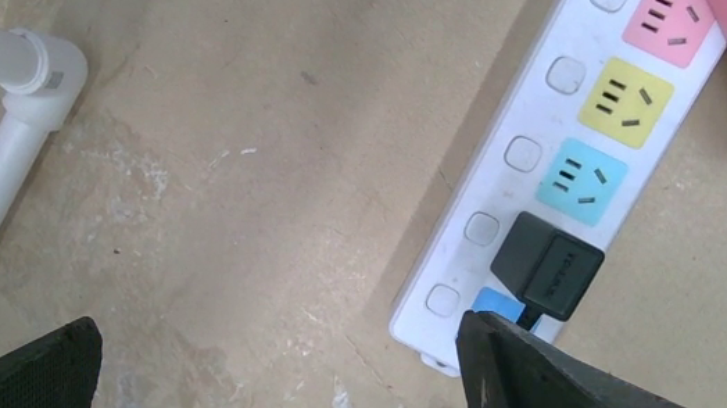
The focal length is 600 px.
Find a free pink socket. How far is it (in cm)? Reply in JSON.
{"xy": [672, 21], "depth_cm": 27.5}
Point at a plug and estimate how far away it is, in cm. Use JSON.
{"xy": [545, 264], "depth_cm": 24.9}
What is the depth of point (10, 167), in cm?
34.1
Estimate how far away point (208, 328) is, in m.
0.362
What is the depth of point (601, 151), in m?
0.287
